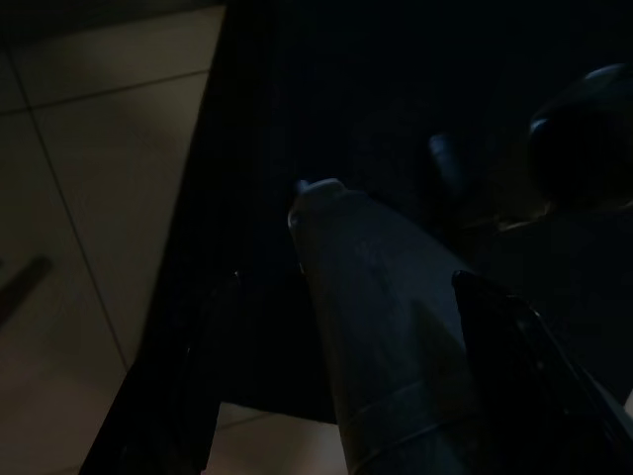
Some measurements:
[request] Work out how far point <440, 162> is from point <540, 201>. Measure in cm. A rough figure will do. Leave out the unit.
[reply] 34
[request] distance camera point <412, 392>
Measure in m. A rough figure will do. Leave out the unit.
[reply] 0.11
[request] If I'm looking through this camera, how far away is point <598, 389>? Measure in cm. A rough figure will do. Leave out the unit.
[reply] 7
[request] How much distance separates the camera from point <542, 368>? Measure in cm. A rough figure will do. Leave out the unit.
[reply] 7
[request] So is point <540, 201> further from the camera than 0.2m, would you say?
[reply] yes
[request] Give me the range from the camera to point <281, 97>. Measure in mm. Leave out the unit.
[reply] 652
